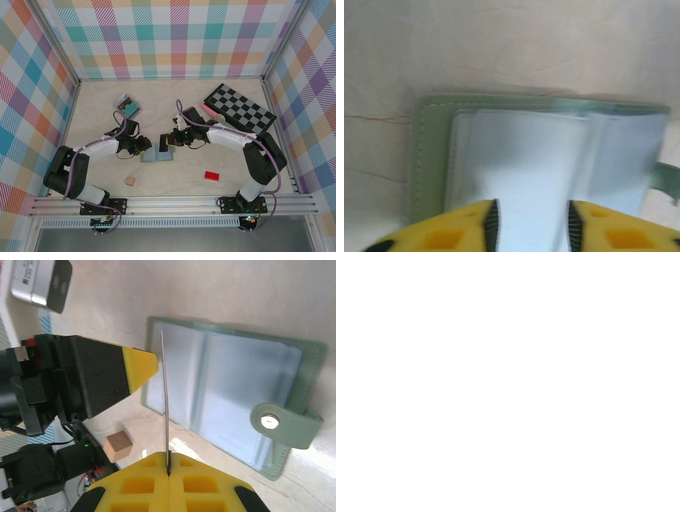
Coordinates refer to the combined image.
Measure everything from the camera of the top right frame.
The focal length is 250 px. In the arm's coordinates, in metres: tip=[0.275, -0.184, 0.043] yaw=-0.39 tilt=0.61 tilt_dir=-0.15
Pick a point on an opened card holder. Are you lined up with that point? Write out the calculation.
Opened card holder: pixel (432, 149)
Where the gripper would land if lowered straight down: (502, 183)
Error right in the image ≈ -0.026 m
Error up in the image ≈ 0.022 m
Image right, in the arm's axes = (cos(yaw), sin(yaw)) = (cos(-0.39), sin(-0.39)) = (0.925, -0.380)
Image up, in the arm's axes = (-sin(yaw), cos(yaw)) = (0.380, 0.925)
Move = error right × image right + error up × image up = -0.026 × (0.925, -0.380) + 0.022 × (0.380, 0.925) = (-0.016, 0.030) m
New position = tip + move = (0.275, -0.184) + (-0.016, 0.030) = (0.259, -0.154) m
Length of the move = √((-0.016)² + 0.030²) = 0.034 m
Lined up (within 0.02 m)? 0.034 ≥ 0.02, so no
